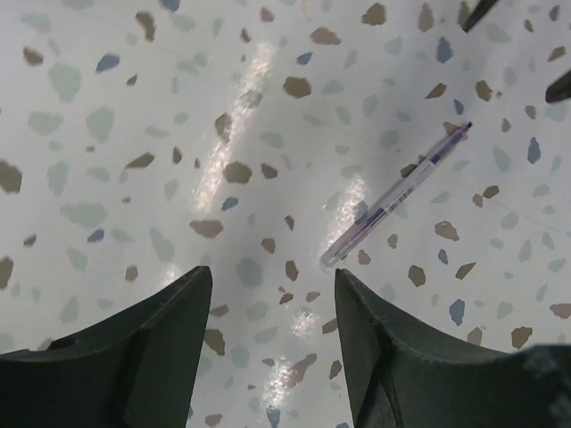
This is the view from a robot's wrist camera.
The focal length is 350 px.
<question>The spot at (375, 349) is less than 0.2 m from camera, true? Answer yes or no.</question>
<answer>Yes.</answer>
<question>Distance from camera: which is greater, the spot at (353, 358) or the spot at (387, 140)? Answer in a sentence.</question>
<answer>The spot at (387, 140) is farther.</answer>
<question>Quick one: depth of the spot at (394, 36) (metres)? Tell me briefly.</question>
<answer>Roughly 0.246 m from the viewpoint.</answer>
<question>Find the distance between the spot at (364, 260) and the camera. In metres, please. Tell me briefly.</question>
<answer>Maybe 0.243 m.</answer>
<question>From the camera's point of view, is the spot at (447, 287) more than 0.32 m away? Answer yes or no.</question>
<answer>No.</answer>
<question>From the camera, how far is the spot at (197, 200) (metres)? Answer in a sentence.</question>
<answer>Its depth is about 0.226 m.</answer>
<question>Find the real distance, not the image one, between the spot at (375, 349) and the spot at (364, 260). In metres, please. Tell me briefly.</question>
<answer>About 0.164 m apart.</answer>
